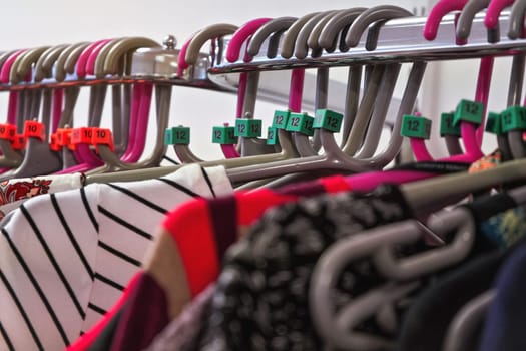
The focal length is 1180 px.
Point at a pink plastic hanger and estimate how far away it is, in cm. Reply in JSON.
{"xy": [250, 80], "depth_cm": 103.5}
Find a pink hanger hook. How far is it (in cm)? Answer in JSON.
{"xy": [242, 38], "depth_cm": 96.2}
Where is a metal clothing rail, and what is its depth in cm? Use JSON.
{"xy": [389, 47], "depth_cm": 86.6}
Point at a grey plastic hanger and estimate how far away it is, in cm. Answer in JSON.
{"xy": [334, 150], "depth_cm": 91.9}
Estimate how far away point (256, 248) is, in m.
0.612
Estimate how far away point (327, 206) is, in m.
0.625
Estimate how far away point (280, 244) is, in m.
0.615
